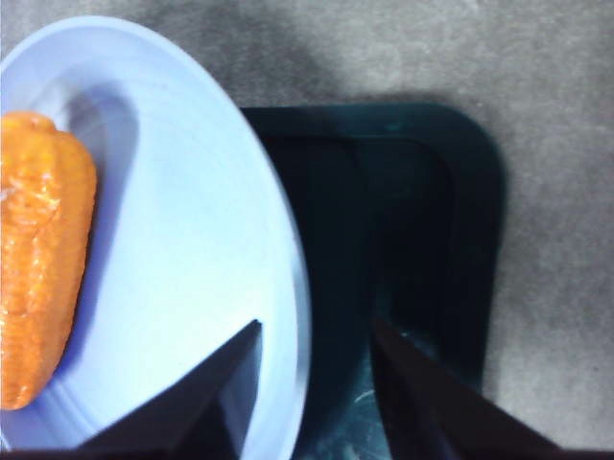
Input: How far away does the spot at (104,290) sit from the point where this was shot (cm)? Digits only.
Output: 19.2
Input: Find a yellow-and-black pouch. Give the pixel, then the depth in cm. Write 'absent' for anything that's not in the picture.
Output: absent
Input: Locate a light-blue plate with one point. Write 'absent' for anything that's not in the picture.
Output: (193,241)
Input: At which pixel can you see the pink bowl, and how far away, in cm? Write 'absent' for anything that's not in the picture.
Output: absent
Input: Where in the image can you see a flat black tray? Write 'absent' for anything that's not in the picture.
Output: (422,241)
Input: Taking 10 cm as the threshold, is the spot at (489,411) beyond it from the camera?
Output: No.
